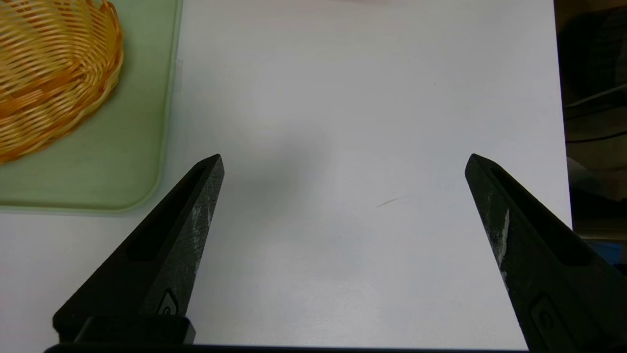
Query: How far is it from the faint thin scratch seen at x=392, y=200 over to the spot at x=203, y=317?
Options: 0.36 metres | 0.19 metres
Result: 0.19 metres
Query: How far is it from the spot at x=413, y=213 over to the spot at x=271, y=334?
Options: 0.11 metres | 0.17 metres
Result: 0.17 metres
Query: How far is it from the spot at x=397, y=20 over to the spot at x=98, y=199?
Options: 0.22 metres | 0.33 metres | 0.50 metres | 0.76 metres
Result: 0.33 metres
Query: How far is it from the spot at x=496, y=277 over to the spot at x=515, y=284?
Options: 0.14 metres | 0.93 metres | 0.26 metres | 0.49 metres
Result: 0.26 metres
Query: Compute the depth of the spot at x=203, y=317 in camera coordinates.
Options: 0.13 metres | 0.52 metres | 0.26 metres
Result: 0.26 metres
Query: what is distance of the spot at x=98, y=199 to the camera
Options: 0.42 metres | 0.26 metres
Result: 0.26 metres
